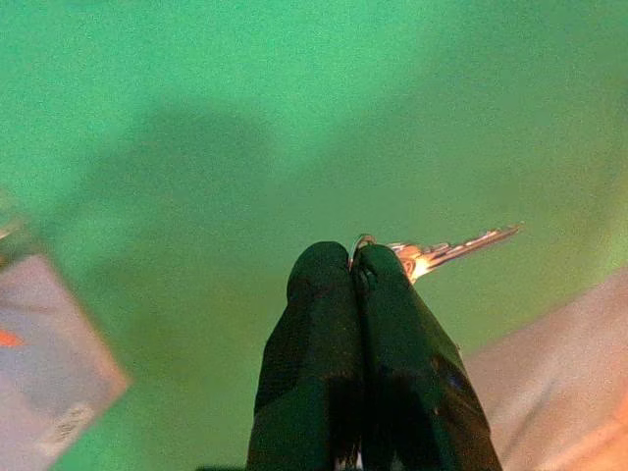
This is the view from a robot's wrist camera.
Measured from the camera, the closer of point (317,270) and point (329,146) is point (317,270).
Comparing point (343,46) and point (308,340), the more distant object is point (343,46).
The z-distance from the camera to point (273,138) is 5.4 inches.
